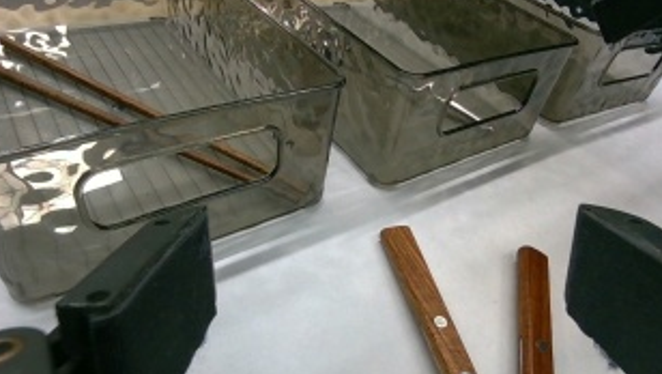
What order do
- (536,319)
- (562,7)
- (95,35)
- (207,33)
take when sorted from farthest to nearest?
(562,7)
(95,35)
(207,33)
(536,319)

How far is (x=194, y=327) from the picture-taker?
0.293 ft

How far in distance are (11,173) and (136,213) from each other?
86 millimetres

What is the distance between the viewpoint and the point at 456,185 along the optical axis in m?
0.293

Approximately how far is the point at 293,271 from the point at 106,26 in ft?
0.941

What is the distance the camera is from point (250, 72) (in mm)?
298

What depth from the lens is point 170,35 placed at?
1.281 feet

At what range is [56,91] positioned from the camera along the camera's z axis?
30.2 cm

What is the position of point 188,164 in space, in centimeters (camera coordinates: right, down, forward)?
(-8.2, -1.3, 27.3)

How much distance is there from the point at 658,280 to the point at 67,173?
6.81 inches

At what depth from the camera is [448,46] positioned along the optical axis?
40.1 cm

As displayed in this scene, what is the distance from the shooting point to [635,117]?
396mm

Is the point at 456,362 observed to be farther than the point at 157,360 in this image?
Yes

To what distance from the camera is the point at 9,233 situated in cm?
17.0

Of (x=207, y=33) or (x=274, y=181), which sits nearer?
(x=274, y=181)

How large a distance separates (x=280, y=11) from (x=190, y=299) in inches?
10.43

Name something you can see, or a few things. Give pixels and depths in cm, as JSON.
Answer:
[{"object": "wooden-handled knife", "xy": [430, 304], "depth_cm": 20.7}]

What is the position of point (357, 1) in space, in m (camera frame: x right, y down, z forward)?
(0.029, -0.197, 0.498)
